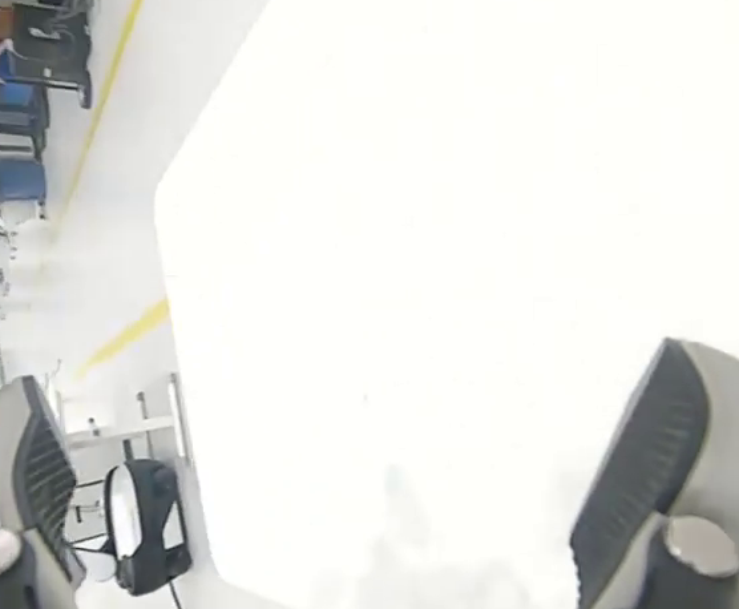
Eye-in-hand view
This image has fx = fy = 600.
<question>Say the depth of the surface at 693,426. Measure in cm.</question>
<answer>around 8.3 cm</answer>
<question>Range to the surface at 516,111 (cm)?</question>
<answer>around 35.1 cm</answer>
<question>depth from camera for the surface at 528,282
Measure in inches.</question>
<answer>around 13.8 in</answer>
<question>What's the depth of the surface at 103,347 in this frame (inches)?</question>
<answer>around 156.3 in</answer>
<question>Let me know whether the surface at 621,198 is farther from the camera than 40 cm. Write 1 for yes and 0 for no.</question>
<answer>0</answer>
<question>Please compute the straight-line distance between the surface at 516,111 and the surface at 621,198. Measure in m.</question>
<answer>around 0.085 m</answer>
